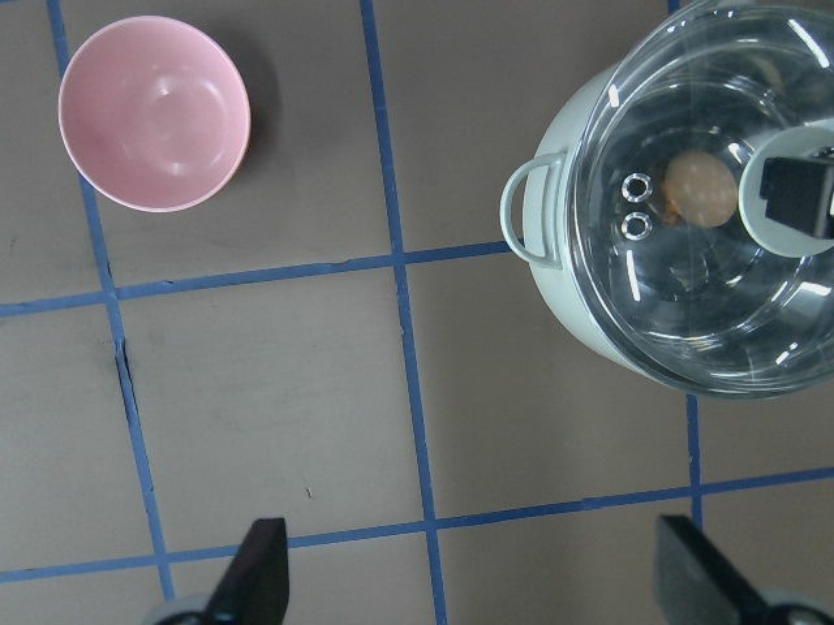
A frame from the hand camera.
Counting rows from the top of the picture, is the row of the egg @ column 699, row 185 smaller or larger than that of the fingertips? smaller
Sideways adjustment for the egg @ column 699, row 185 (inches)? right by 7.2 in
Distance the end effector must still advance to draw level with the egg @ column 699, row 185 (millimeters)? 273 mm
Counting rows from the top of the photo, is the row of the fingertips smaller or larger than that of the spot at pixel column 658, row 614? smaller
